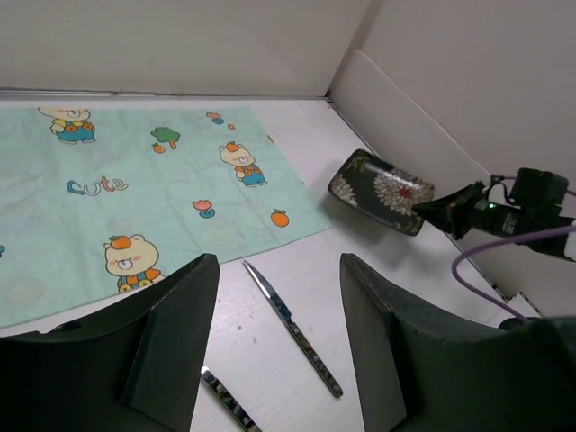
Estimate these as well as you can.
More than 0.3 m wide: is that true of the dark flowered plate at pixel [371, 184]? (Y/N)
N

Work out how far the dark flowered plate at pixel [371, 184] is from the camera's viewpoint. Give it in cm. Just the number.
69.6

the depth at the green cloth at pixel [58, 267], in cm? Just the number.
42.6

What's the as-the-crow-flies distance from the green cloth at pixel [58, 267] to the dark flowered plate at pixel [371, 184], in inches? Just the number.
21.0

